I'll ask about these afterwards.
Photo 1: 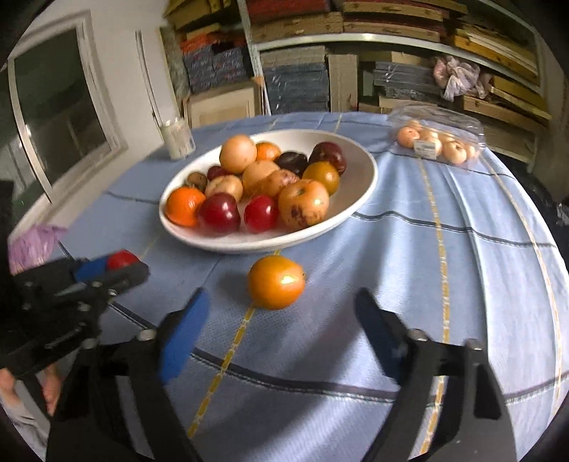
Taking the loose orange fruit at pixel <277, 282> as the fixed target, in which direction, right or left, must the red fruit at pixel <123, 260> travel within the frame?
Right
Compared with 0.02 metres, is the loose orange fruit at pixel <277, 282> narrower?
No
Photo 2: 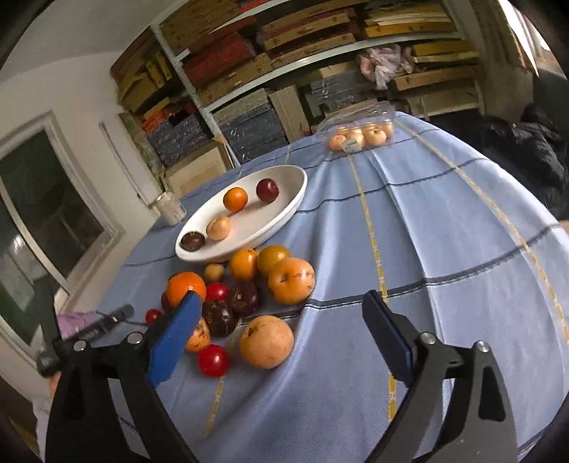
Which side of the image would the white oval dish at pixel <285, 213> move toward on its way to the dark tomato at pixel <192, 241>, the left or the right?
Left
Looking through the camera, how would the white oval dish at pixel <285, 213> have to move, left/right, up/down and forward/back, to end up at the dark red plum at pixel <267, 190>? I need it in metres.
Left: 0.026 metres; up: 0.048 metres; forward: 0.088 metres
